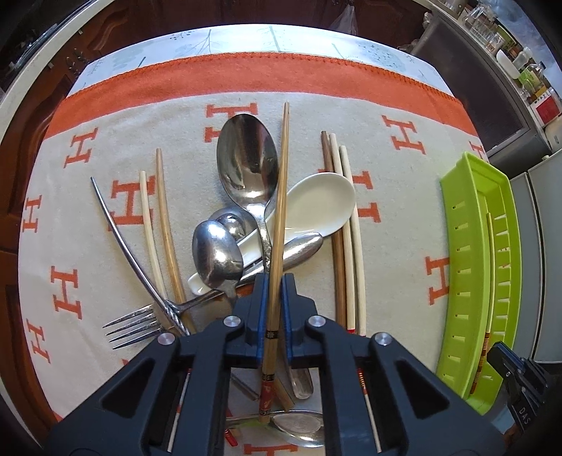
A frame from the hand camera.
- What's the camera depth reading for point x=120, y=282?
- Depth: 125 millimeters.
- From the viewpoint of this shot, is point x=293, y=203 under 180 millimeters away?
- yep
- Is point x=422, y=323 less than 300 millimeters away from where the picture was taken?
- yep
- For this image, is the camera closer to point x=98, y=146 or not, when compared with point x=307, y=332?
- nope
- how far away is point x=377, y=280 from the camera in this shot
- I'd estimate 144 millimeters.
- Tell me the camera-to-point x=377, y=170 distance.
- About 167 millimeters.
